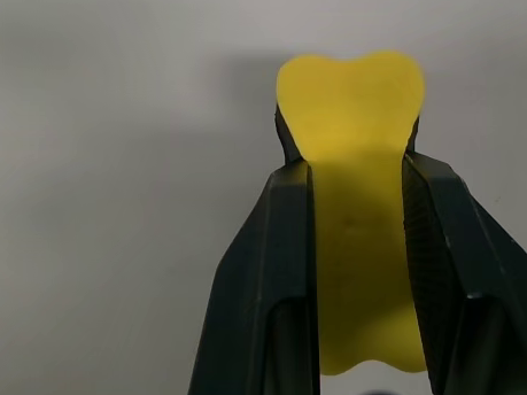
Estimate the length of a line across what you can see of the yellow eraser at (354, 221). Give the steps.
Actual size ≈ 6.4 cm
Edges: (350, 59), (359, 361)
Size in the image = √((359 - 350)² + (361 - 59)²) = 302 px
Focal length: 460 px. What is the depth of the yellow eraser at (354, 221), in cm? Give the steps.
Distance = focal length × actual size / size in the image = 460 × 6.4 / 302 = 9.7 cm
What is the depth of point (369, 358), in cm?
8.6
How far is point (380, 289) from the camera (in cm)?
8.9
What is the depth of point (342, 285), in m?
0.089
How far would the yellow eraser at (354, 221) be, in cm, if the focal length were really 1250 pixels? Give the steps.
Distance = focal length × actual size / size in the image = 1250 × 6.4 / 302 = 26.5 cm
